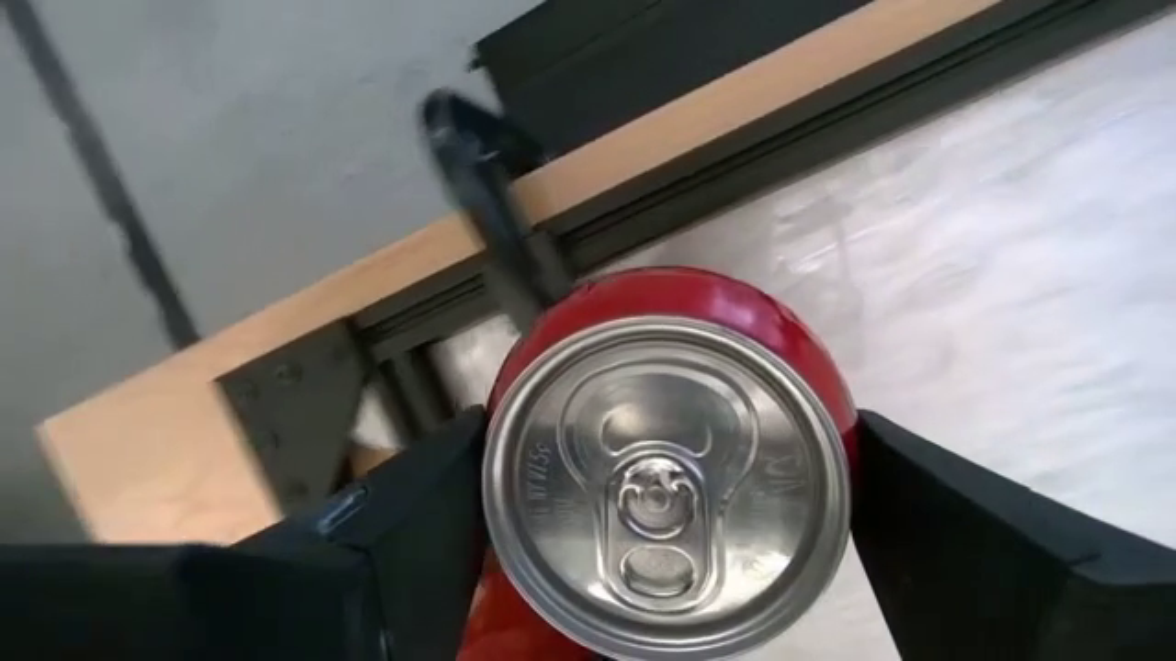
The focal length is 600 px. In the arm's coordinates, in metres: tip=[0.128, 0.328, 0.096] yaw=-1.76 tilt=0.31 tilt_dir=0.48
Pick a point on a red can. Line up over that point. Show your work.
Red can: at (666, 481)
Going straight down, the gripper lands at: (648, 440)
Gap right in the picture ≈ 0.004 m
Gap up in the picture ≈ -0.001 m
Picture right, in the arm's axes = (cos(yaw), sin(yaw)) = (cos(-1.76), sin(-1.76)) = (-0.188, -0.982)
Picture up, in the arm's axes = (-sin(yaw), cos(yaw)) = (0.982, -0.188)
Move = gap right * picture right + gap up * picture up = 0.004 * (-0.188, -0.982) + (-0.001) * (0.982, -0.188) = (-0.002, -0.004) m
Target = tip + move = (0.128, 0.328) + (-0.002, -0.004) = (0.126, 0.324) m
Distance to move = sqrt((-0.002)^2 + (-0.004)^2) = 0.004 m
Lined up before moving (within 0.02 m)? 0.004 < 0.02, so yes
